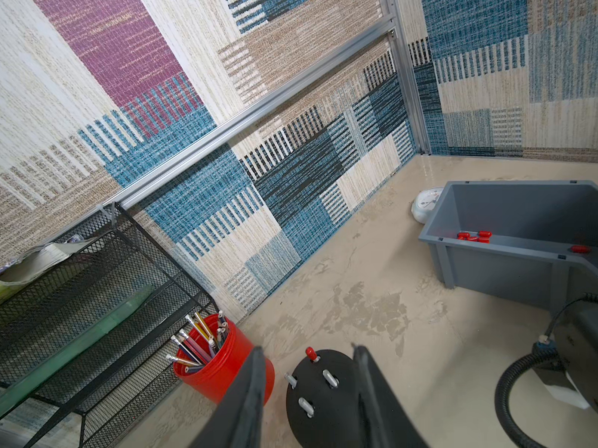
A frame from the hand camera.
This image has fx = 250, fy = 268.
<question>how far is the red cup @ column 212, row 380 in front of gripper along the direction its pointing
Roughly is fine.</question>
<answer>About 18 cm</answer>
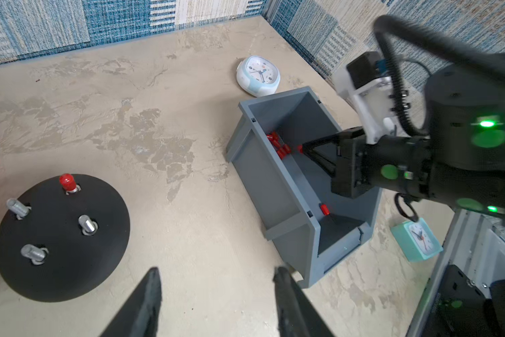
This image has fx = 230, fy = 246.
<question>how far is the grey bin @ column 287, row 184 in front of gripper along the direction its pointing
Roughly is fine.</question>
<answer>About 17 cm</answer>
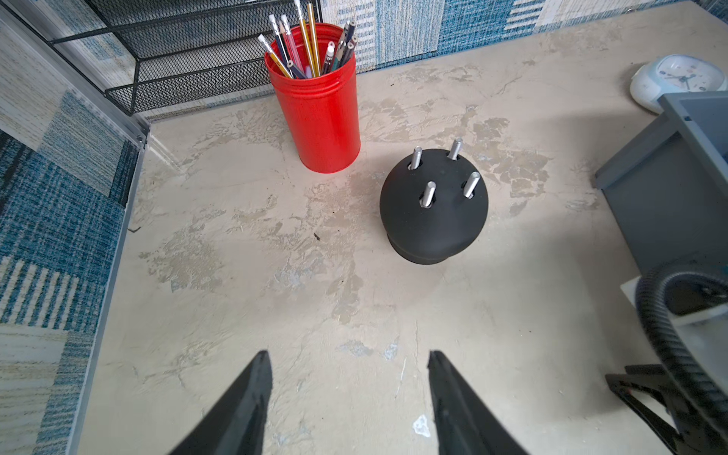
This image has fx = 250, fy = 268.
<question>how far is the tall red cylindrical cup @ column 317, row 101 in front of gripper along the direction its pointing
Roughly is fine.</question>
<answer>About 26 cm</answer>
